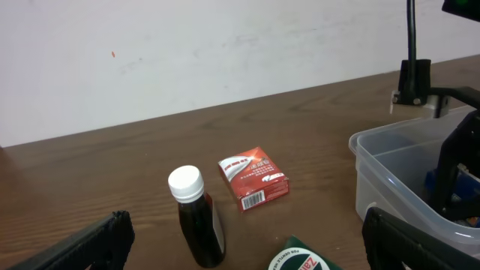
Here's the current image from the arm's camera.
- If a list named the white cap @ (185, 180) as the bulky one and the red box @ (256, 179) as the compact one, would the list contain an error?
- Yes.
- Which border of the frame, left or right, lies nearest the container @ (395, 148)?
- Right.
- Using screen coordinates where y increases downward, is the dy needed to move a cursor from the bottle @ (202, 231) to the white cap @ (185, 180) negative or positive?
- Negative.
